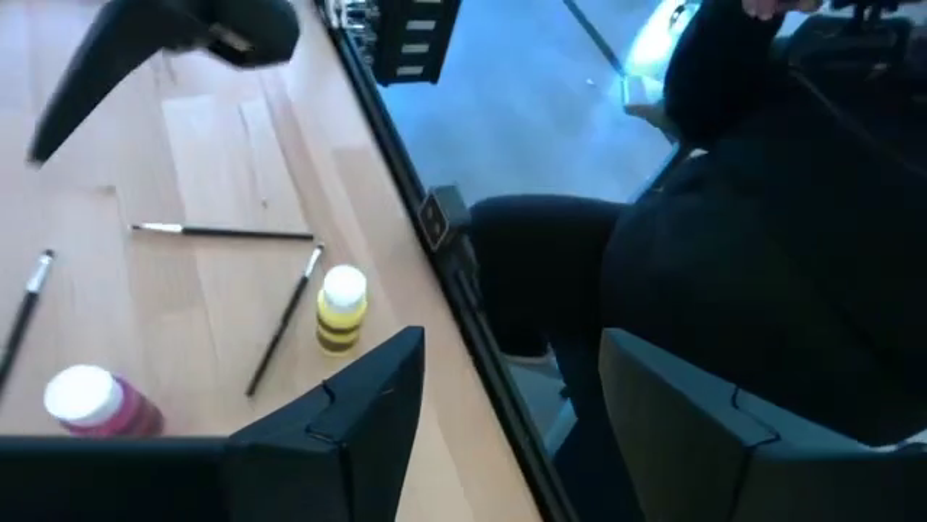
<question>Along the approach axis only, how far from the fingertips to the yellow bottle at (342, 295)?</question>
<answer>The yellow bottle at (342, 295): 7.0 in.</answer>
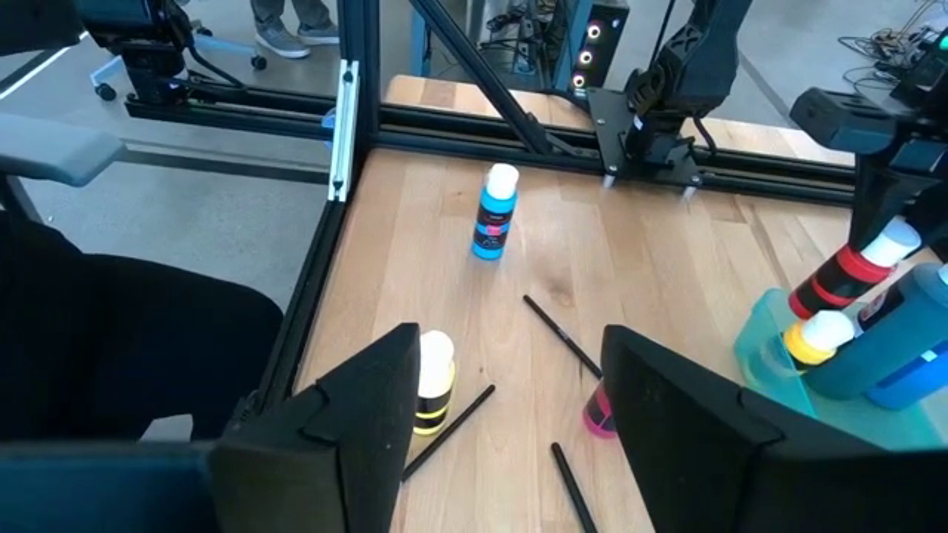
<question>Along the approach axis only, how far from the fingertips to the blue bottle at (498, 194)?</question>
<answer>The blue bottle at (498, 194): 13.2 in.</answer>
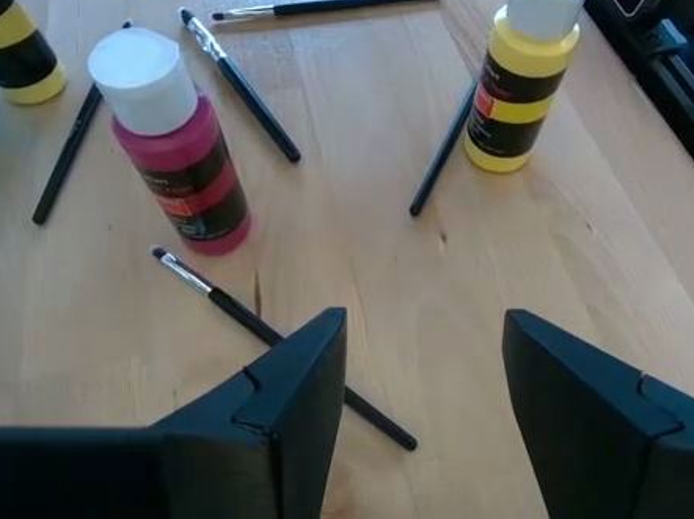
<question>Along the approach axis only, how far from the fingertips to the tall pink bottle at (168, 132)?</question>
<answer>The tall pink bottle at (168, 132): 2.8 in.</answer>
